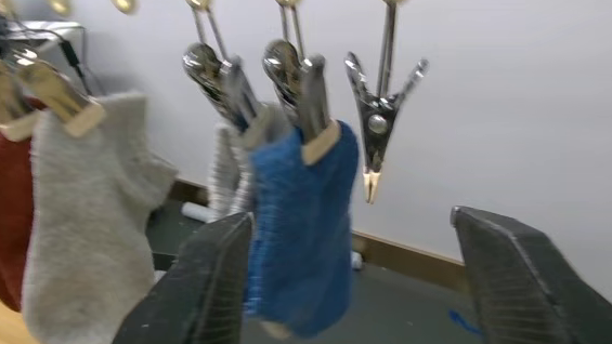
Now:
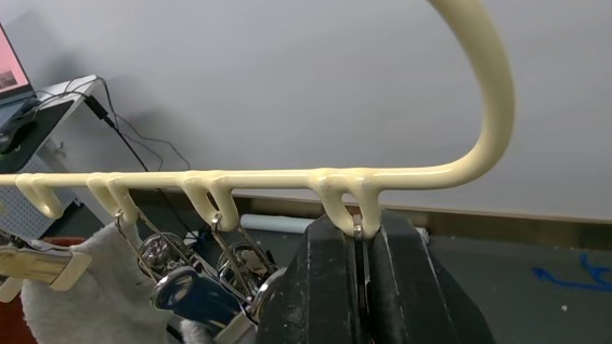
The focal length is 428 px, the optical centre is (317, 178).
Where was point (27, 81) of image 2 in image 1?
[3, 8]
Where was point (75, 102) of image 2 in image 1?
[50, 41]
